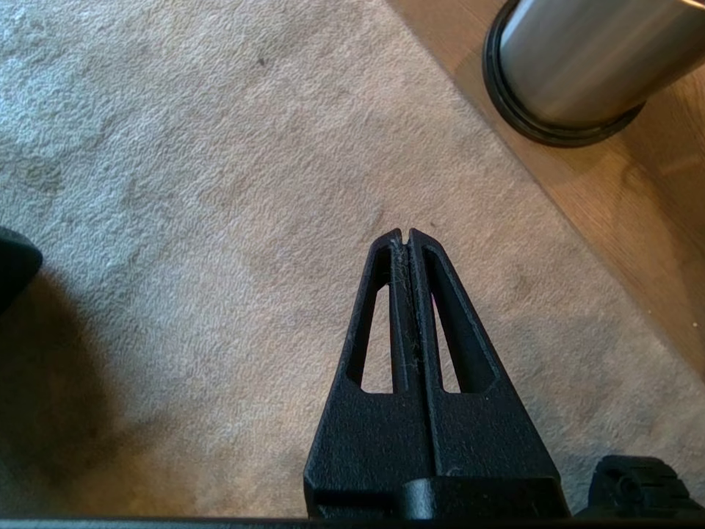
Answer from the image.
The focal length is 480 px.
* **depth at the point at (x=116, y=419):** 63.9 cm.
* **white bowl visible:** No.
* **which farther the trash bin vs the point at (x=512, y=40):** The point at (x=512, y=40).
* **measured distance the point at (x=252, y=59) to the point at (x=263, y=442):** 51.4 cm.
